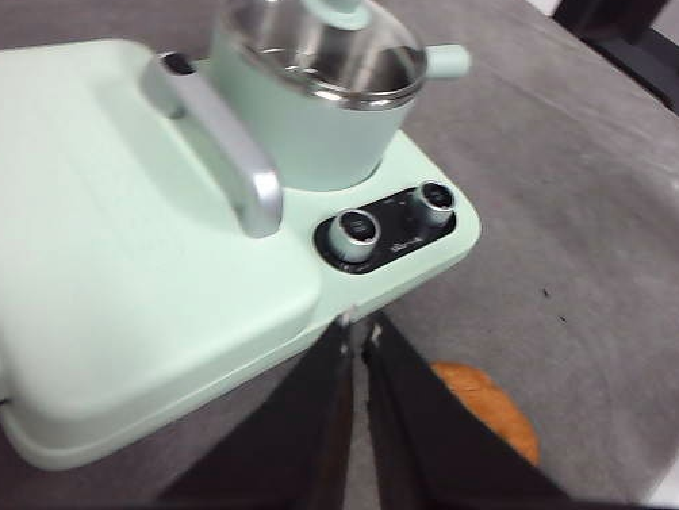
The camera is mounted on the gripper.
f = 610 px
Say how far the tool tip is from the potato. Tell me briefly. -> Looks like 29 cm.
